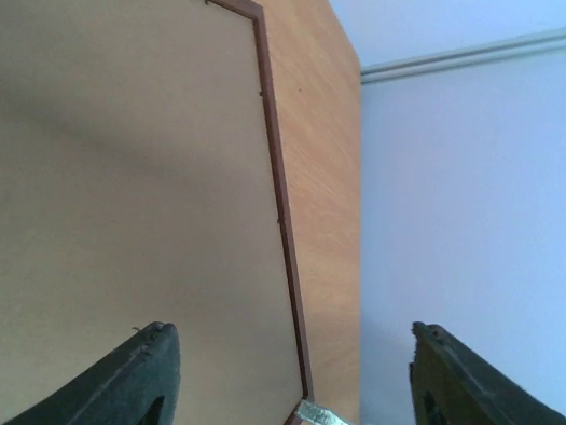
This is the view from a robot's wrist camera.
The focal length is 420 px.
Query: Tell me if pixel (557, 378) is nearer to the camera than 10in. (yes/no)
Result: no
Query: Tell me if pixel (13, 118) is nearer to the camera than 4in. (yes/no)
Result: no
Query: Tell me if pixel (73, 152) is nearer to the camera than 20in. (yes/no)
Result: yes
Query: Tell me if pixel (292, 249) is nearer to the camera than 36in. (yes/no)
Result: yes
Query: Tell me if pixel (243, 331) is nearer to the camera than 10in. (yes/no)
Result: no
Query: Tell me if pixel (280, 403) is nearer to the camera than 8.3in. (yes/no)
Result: no
